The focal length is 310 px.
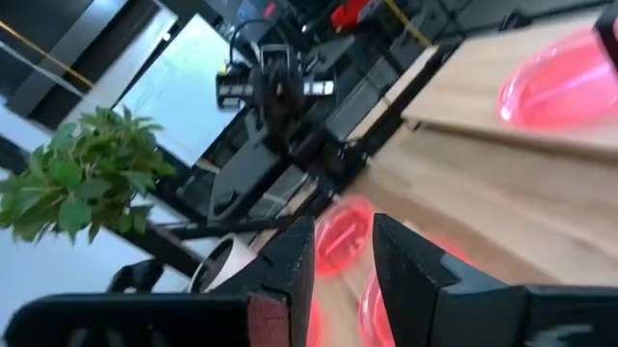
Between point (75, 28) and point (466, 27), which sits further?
point (75, 28)

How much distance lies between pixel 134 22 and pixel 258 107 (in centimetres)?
381.2

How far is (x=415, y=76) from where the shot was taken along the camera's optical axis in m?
0.75

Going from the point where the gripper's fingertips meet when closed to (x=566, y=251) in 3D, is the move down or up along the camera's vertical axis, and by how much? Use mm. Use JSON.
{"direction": "down", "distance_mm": 56}

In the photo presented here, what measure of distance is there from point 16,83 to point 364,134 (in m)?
4.29

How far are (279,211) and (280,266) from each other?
0.82 metres

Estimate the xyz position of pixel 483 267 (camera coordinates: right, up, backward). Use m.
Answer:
(0.186, -0.105, -0.344)

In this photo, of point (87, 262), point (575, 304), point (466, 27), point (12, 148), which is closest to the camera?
point (575, 304)

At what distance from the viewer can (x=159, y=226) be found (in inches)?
22.30

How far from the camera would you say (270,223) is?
2.206 feet

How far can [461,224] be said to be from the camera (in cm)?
40.3

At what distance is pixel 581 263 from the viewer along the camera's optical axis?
279 mm

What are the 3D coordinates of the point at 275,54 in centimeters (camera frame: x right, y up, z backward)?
(-6.5, 19.2, -50.4)

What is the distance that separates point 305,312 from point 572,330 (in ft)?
0.19

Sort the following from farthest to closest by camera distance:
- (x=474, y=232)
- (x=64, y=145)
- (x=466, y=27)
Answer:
(x=466, y=27)
(x=64, y=145)
(x=474, y=232)

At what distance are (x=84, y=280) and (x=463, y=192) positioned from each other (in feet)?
10.36

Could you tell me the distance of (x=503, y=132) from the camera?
0.39m

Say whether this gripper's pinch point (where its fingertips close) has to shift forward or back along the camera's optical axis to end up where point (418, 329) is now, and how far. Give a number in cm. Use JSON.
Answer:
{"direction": "back", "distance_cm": 4.0}

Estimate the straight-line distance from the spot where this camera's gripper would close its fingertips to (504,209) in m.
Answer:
0.34

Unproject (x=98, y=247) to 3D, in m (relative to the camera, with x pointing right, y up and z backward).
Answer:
(-1.838, -0.626, -2.610)

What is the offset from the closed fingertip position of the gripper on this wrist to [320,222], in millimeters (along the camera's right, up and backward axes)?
(-1, -87, -566)

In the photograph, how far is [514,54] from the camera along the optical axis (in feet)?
1.53

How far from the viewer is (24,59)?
3271 millimetres

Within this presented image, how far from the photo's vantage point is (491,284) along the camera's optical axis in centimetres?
6.1

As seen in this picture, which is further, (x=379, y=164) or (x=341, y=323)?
(x=379, y=164)

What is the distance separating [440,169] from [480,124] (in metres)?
0.10

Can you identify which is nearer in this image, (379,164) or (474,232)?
(474,232)
